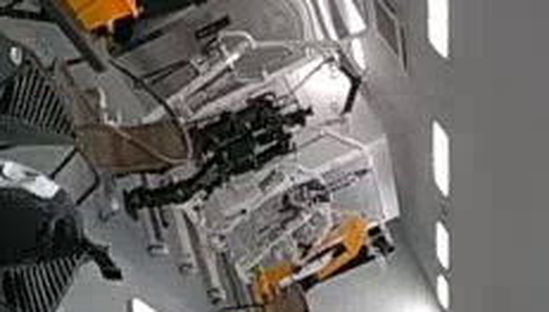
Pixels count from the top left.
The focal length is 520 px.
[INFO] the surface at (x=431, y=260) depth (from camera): 812.8 cm.
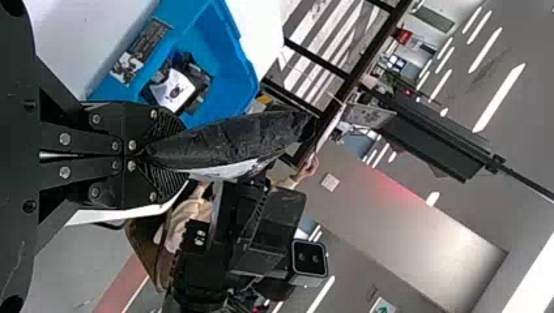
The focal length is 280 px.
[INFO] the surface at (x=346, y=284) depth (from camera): 421.3 cm.
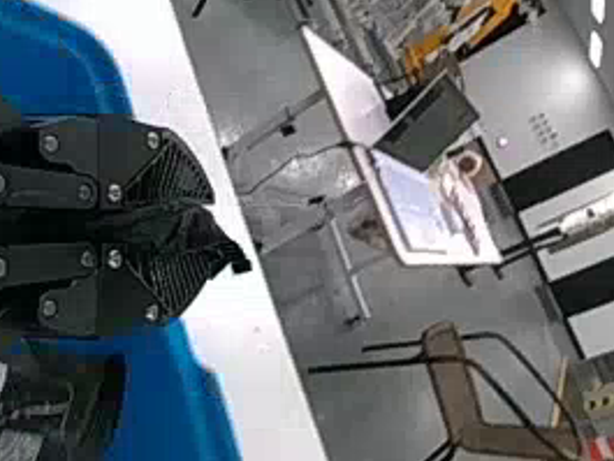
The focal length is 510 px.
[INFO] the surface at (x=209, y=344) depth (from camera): 37.7 cm.
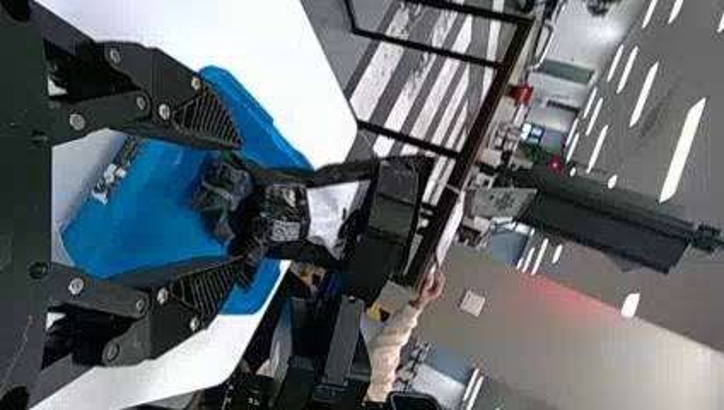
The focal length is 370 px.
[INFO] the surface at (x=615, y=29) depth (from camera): 781.8 cm.
